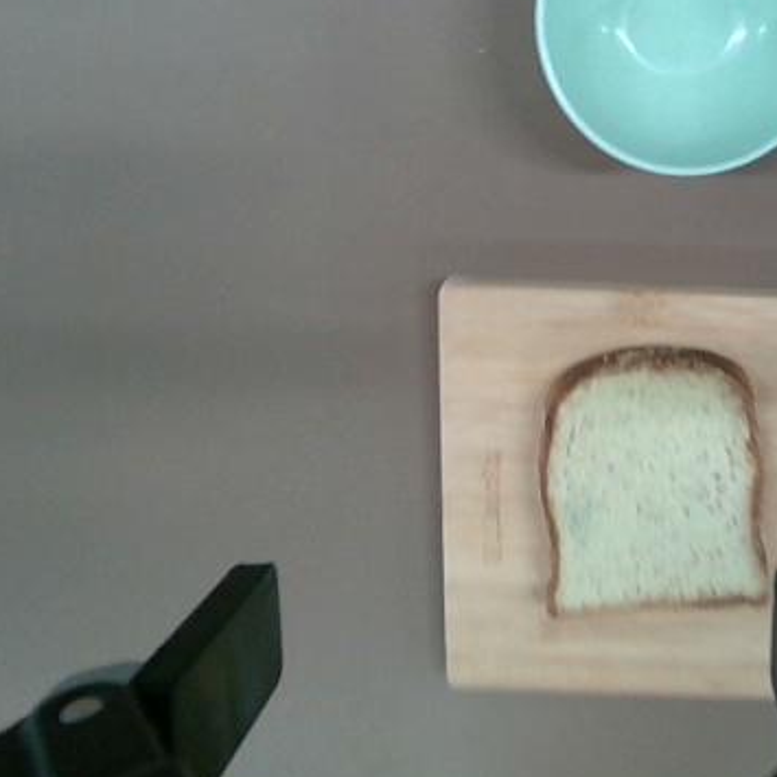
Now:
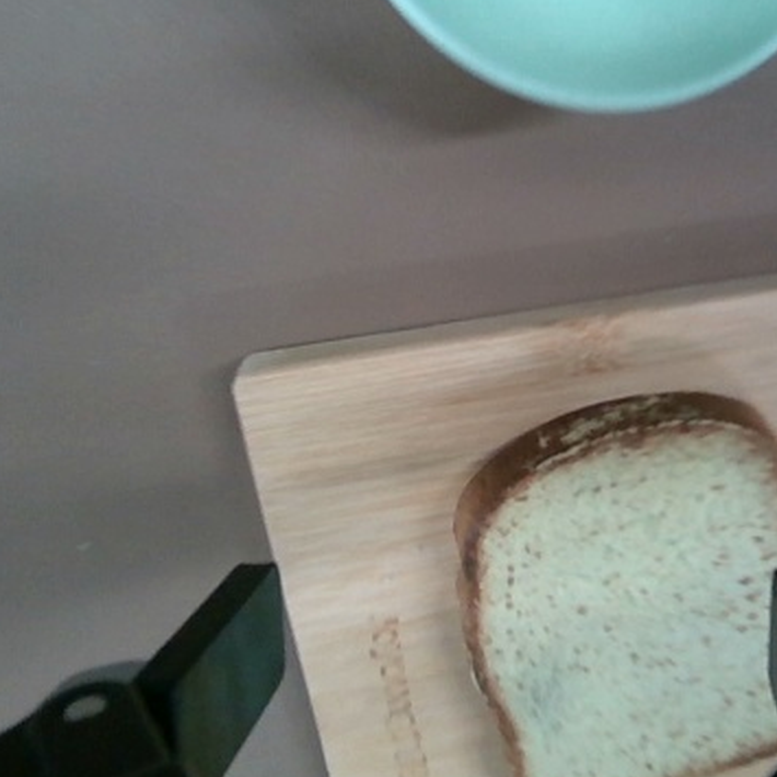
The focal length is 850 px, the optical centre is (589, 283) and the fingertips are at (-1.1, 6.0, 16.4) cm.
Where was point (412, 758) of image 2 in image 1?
[494, 548]
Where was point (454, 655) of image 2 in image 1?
[531, 486]
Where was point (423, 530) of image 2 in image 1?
[527, 401]
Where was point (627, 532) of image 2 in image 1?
[645, 425]
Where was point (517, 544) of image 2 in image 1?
[579, 416]
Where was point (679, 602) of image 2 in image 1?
[672, 480]
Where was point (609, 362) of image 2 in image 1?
[655, 321]
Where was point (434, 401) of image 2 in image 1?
[547, 323]
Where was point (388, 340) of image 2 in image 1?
[528, 282]
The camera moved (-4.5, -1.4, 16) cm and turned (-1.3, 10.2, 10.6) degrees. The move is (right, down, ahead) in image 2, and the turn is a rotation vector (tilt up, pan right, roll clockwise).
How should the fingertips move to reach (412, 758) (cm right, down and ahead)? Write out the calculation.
Match in image 1: (494, 548)
Lens distortion: small
Without the rotation = (494, 548) rotated by (1.3, -10.2, -10.6) degrees = (389, 562)
Parallax in y = 562 - 758 = -196 px
Pixels from centre = 562 - 283 = 279 px
Depth = (focal length × move down - pixels from centre × move ahead) / parallax = (850 × (-1.4) - 279 × 16) / (-196) = (-1190 - 4464) / (-196) = -5654 / (-196) = 28.8 cm
Right of the camera ≈ -6.1 cm
Down from the camera ≈ 16.3 cm
From the fingertips = (right, down, depth) - fingertips = (-6.1, 16.3, 28.8) - (-1.1, 6.0, 16.4) = (-5.0, 10.3, 12.4) cm
Would closing now pinch that exact spot? no
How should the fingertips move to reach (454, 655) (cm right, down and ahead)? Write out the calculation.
Match in image 1: (531, 486)
Lens distortion: small
Without the rotation = (531, 486) rotated by (1.3, -10.2, -10.6) degrees = (415, 492)
Parallax in y = 492 - 655 = -163 px
Pixels from centre = 492 - 283 = 209 px
Depth = (focal length × move down - pixels from centre × move ahead) / parallax = (850 × (-1.4) - 209 × 16) / (-163) = (-1190 - 3344) / (-163) = -4534 / (-163) = 27.8 cm
Right of the camera ≈ -4.5 cm
Down from the camera ≈ 12.3 cm
From the fingertips = (right, down, depth) - fingertips = (-4.5, 12.3, 27.8) - (-1.1, 6.0, 16.4) = (-3.4, 6.3, 11.4) cm
Would closing now pinch that exact spot? no
